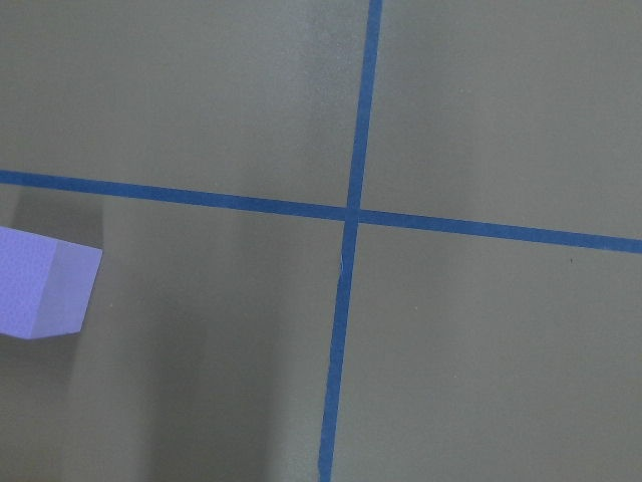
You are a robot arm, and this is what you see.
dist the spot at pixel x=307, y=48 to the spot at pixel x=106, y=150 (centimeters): 16.9
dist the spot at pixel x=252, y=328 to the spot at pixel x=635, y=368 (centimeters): 28.0
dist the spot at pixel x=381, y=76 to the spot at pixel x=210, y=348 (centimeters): 23.9
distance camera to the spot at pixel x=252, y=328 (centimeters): 33.5
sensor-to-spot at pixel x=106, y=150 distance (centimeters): 34.5
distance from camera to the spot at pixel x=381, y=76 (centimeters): 35.3
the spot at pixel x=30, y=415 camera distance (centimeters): 32.8
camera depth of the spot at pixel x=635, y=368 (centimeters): 33.5
